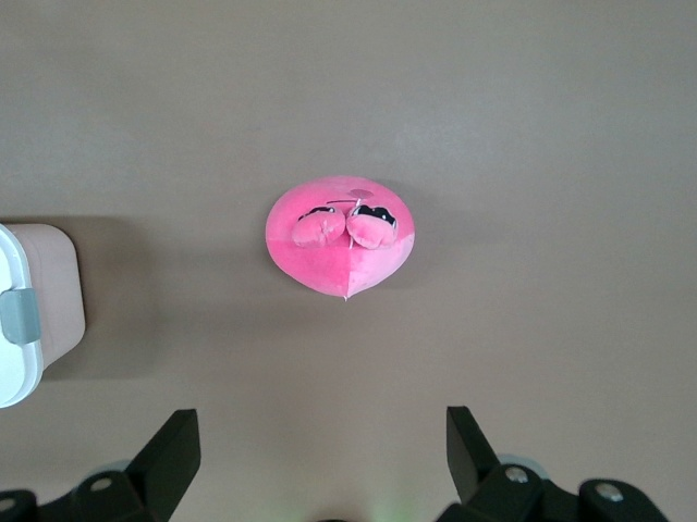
The toy at (x=340, y=231) measures 174 millimeters across.
Between the grey plastic clip at (x=20, y=321) and the toy at (x=340, y=231), the distance is 390 millimeters.
From the lens, the toy at (x=340, y=231) is about 433 millimeters away.
